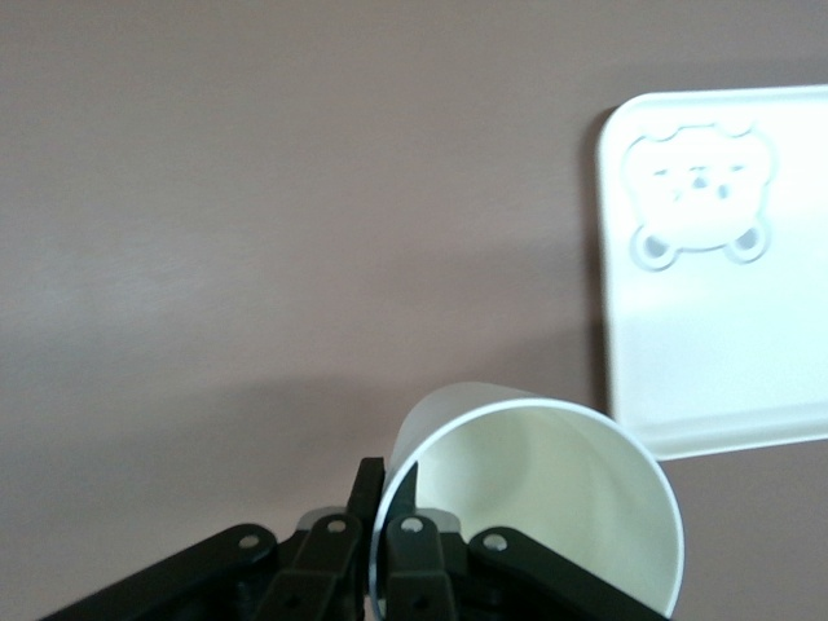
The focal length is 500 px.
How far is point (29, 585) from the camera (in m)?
0.29
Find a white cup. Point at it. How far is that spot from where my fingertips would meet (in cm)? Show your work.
Where the fingertips would meet: at (386, 505), depth ≈ 16.4 cm
White cup: at (547, 468), depth ≈ 19.1 cm
Forward = object depth − fingertip depth = 19.1 − 16.4 = 2.7 cm
Right of the fingertips ≈ 6.0 cm
Down from the fingertips ≈ -0.4 cm
Total distance = √(forward² + right² + down²) = √(2.7² + 6.0² + (-0.4)²) = 6.6 cm
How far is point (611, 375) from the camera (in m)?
0.31
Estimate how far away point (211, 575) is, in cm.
9.9
